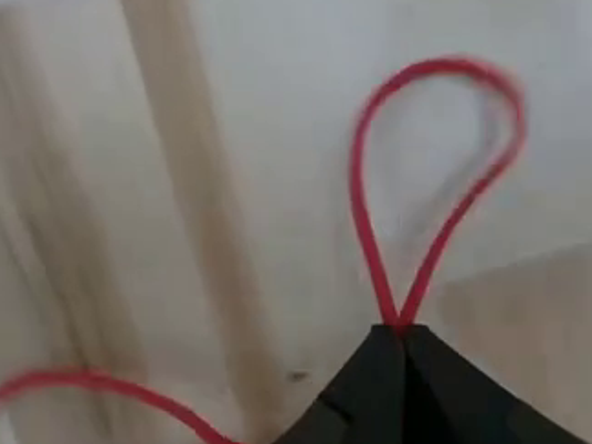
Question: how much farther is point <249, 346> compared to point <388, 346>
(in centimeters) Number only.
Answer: 2.5

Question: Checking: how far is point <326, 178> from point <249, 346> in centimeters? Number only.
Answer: 3.6

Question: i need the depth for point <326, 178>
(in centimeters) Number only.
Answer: 11.6

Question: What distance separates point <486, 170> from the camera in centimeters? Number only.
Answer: 11.6

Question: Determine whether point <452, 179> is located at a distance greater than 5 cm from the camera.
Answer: Yes

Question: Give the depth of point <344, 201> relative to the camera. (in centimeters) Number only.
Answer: 11.6

